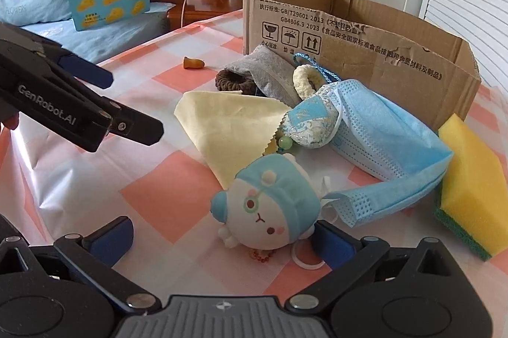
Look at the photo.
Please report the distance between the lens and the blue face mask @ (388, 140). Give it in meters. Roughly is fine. about 0.16m
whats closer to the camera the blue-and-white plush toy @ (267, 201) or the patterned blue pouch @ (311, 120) the blue-and-white plush toy
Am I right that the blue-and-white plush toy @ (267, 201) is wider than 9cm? no
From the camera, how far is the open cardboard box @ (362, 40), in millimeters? about 202mm
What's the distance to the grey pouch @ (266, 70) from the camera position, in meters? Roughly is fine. about 0.23m
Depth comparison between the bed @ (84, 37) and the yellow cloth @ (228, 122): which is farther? the bed
